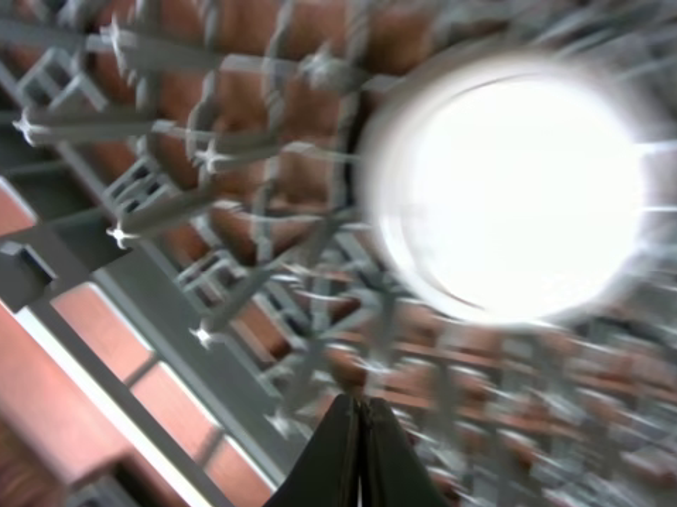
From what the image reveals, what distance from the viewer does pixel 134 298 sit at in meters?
0.242

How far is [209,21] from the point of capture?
0.234 meters

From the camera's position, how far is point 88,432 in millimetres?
351

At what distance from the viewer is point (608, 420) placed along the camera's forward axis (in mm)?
261

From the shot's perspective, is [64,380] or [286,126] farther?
[64,380]

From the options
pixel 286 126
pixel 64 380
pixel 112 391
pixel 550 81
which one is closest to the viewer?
pixel 550 81

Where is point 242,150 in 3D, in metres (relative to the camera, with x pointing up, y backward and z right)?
(0.041, -0.185, -0.038)

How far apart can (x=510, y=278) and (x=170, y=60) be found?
0.163 m

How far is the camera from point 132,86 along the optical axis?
250 millimetres

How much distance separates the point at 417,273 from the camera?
0.543ft

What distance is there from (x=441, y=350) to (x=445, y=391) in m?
0.027

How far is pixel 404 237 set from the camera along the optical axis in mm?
162

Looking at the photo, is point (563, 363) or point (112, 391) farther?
point (563, 363)

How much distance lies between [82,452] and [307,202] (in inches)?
10.84

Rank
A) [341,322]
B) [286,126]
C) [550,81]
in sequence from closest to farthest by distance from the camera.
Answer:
1. [550,81]
2. [286,126]
3. [341,322]

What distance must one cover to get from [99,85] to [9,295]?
12.2cm

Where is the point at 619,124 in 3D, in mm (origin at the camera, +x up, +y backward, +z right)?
(40, -138, 87)

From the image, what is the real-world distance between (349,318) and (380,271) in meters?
0.036

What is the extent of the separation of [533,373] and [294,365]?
0.142 m

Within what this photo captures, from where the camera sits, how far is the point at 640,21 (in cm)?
19.4

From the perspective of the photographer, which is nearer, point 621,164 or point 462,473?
point 621,164

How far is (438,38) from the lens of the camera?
0.704 ft

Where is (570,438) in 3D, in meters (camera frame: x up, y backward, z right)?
(-0.112, -0.268, 0.140)
